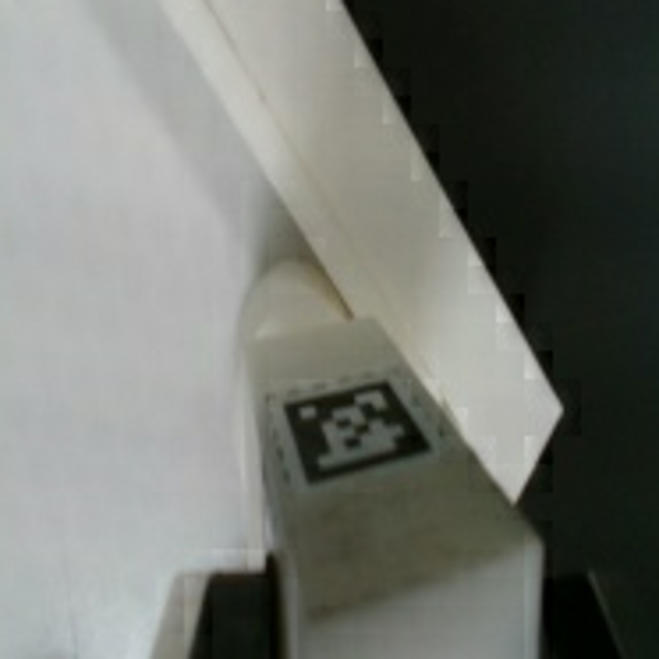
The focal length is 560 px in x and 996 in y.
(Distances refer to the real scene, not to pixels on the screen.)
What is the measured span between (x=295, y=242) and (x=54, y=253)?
2.42 inches

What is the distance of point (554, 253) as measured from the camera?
16.5 centimetres

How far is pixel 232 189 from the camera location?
15.0 cm

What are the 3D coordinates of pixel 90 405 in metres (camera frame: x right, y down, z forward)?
(-0.064, 0.012, 0.156)

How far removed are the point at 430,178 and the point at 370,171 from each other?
1.4 cm

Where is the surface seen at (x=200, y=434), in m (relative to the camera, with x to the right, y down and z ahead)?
(-0.036, 0.017, 0.160)

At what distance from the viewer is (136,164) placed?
147 millimetres

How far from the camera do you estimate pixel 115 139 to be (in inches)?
5.72

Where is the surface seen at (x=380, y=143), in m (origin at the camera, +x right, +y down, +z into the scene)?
(0.012, -0.024, 0.127)

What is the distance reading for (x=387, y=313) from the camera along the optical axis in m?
0.13

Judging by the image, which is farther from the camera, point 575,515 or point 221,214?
point 575,515

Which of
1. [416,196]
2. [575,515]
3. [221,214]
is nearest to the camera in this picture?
[416,196]

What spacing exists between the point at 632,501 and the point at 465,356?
85mm

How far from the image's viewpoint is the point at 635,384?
0.576 feet

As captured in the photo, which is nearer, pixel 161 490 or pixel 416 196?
pixel 416 196

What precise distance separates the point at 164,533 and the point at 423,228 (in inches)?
3.51

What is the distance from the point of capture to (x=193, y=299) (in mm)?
154

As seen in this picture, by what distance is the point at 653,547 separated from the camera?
187 mm

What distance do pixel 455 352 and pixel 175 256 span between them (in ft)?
0.25

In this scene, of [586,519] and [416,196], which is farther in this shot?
[586,519]

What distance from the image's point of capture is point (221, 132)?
0.15 meters

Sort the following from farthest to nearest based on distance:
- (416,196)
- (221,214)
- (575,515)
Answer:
(575,515), (221,214), (416,196)

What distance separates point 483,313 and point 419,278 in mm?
18
